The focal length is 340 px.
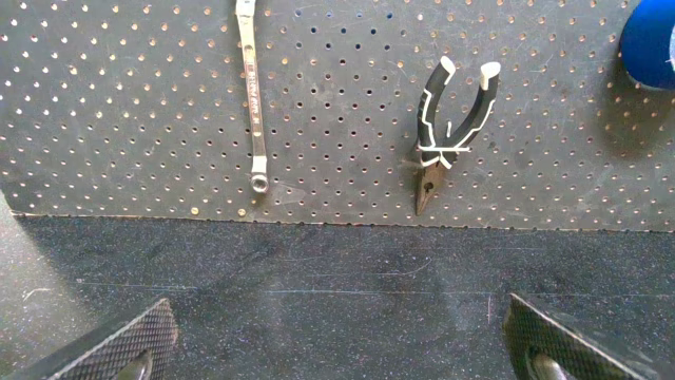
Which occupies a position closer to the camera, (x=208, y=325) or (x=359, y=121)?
(x=208, y=325)

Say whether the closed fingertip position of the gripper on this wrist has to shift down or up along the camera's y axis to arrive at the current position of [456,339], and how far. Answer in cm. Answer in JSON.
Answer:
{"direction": "down", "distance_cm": 7.7}

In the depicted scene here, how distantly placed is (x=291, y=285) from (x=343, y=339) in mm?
69

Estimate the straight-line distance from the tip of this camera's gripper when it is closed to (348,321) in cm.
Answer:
18.8

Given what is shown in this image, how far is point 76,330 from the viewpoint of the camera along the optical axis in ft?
0.851

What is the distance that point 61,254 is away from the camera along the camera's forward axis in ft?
1.072

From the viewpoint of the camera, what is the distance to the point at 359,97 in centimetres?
31.8

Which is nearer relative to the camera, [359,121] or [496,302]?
[496,302]

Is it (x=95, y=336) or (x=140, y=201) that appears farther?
(x=140, y=201)

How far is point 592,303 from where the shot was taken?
0.292 m

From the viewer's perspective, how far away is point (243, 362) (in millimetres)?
240

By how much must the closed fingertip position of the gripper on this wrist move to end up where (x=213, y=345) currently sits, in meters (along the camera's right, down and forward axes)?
(-0.086, 0.078, 0.154)

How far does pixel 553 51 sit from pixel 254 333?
34.5 centimetres

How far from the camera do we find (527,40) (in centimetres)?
29.3

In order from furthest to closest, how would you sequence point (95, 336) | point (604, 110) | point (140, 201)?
point (140, 201) → point (604, 110) → point (95, 336)

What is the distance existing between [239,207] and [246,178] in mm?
36

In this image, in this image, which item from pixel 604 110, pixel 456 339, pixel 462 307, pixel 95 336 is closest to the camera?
pixel 95 336

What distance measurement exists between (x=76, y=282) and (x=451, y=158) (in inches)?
13.86

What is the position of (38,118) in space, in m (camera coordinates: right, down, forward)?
(-0.284, -0.070, 0.330)

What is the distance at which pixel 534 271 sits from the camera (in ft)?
1.061

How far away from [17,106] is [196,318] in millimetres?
271

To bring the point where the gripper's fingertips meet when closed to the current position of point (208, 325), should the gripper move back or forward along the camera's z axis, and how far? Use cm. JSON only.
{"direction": "forward", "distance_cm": 16.8}

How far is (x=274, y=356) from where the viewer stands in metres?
0.245

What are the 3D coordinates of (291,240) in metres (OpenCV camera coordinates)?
(-0.040, 0.051, 0.356)

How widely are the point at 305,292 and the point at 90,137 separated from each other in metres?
0.263

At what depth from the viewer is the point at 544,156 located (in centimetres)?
34.0

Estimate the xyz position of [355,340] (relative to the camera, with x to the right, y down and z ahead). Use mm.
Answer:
(19, 112, 257)
